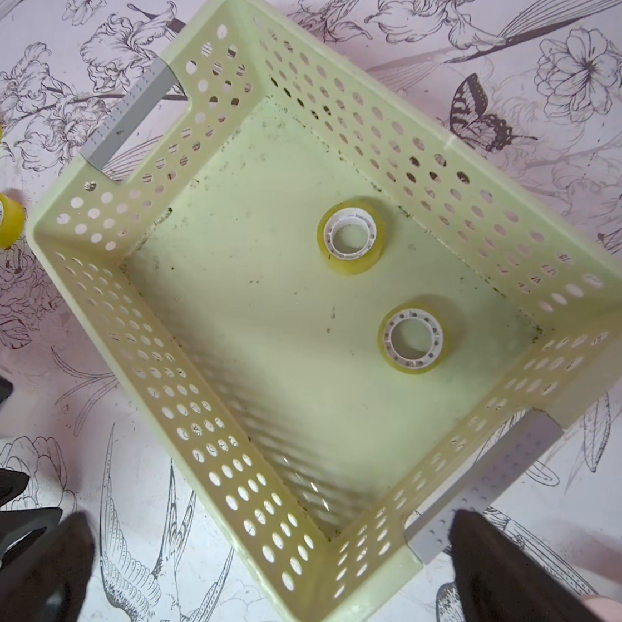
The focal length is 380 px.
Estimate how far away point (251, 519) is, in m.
0.20
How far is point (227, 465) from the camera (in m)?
0.23
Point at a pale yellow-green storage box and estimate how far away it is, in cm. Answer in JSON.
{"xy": [314, 443], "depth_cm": 26.2}
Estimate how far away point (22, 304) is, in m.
0.36
